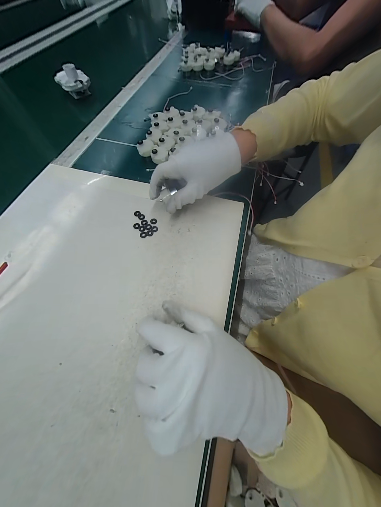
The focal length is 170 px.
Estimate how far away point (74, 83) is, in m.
0.40
